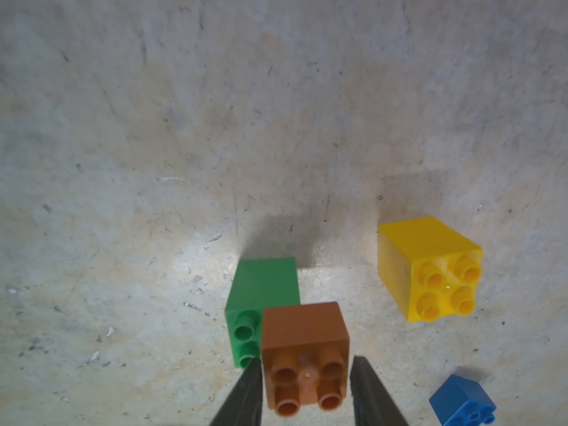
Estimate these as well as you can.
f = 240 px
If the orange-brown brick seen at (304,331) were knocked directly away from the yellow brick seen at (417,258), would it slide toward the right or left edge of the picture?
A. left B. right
A
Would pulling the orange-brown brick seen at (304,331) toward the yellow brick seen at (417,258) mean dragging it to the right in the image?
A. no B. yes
B
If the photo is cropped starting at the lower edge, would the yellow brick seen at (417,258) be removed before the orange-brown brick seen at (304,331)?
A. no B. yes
A
